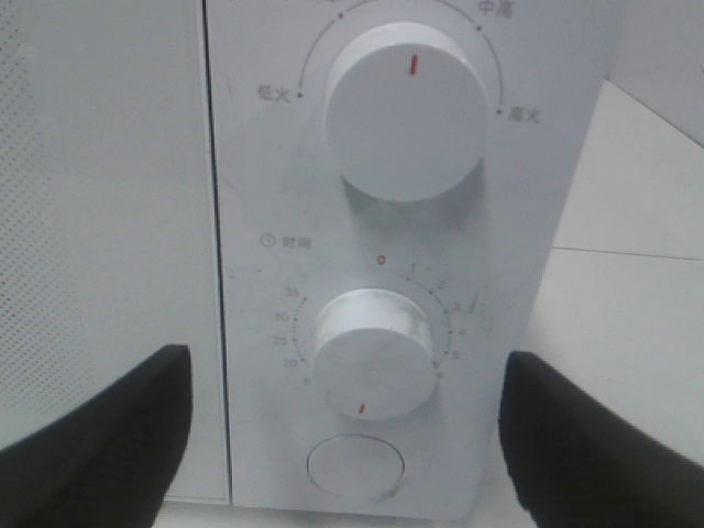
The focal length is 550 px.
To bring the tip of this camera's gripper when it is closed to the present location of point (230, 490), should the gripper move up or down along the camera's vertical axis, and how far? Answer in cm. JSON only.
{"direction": "down", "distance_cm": 6.3}

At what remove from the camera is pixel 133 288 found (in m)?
0.165

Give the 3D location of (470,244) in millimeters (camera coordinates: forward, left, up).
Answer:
(153, -33, 0)

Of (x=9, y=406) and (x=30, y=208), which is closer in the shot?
(x=30, y=208)

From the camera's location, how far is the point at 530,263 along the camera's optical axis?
0.157 m

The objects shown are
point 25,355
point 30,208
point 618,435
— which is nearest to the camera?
point 618,435

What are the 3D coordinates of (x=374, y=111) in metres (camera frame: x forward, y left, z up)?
(0.119, -0.005, 0.028)

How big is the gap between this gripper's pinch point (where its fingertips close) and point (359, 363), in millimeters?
35

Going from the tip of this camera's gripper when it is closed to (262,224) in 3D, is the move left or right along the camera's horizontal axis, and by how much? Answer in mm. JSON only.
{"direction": "left", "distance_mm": 25}

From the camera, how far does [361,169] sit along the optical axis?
126 millimetres

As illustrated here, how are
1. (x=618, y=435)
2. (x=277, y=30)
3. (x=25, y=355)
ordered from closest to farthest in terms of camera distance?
1. (x=618, y=435)
2. (x=277, y=30)
3. (x=25, y=355)

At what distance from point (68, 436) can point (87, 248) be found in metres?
0.093

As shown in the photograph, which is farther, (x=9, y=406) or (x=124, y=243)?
(x=9, y=406)

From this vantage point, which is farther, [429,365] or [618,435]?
[429,365]

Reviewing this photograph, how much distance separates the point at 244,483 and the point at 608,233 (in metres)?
0.385

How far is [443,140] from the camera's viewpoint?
12.2 centimetres

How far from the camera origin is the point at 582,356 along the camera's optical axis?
1.094 feet

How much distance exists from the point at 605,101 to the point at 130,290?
2.752 feet

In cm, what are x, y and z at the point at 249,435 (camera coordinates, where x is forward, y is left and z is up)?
(19.4, 3.6, -6.8)

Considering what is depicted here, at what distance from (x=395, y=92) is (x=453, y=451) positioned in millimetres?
136

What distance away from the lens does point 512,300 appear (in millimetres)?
163

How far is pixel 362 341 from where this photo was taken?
0.151 metres

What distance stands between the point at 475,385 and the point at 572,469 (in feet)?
0.290

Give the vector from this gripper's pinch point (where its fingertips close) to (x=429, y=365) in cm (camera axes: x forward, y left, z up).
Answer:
(3.4, -2.2, -0.3)

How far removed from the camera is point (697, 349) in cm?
35.0

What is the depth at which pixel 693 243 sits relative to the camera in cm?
47.0

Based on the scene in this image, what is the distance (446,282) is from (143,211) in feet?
0.287
